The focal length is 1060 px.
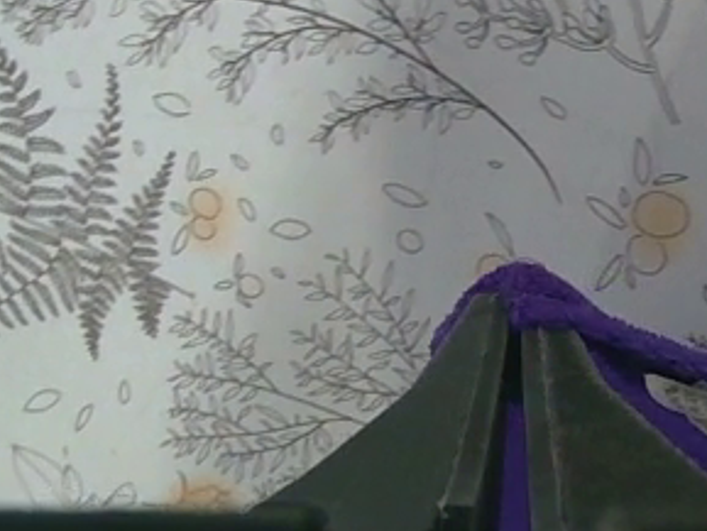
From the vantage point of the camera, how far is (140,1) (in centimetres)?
27.8

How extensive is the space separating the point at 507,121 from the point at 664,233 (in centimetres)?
4.6

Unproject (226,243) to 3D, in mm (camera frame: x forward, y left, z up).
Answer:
(280, 31, 6)

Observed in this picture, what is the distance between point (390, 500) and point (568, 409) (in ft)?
0.08

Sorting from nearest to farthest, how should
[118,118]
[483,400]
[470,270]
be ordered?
[483,400]
[470,270]
[118,118]

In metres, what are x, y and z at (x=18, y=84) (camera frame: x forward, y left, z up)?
(0.296, 0.088, 0.049)

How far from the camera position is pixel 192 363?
0.29m

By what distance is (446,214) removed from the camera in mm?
257

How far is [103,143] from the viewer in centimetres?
28.9

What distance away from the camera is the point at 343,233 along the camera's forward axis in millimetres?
268

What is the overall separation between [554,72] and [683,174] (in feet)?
0.13

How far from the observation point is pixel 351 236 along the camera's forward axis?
0.27 metres

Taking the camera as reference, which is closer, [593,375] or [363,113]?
[593,375]

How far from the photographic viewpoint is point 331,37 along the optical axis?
26.0 centimetres

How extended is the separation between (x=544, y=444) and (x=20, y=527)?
6.2 cm

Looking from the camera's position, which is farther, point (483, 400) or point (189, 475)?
point (189, 475)

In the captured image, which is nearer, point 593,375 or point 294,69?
point 593,375

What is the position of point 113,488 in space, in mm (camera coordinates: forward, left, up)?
(305, 63, -60)

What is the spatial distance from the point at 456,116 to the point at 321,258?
0.166 feet

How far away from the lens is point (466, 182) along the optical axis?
25.3 centimetres

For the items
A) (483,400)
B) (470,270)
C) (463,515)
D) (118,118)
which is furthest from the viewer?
(118,118)

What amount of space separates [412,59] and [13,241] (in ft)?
0.41

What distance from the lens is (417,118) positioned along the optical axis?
0.838 ft
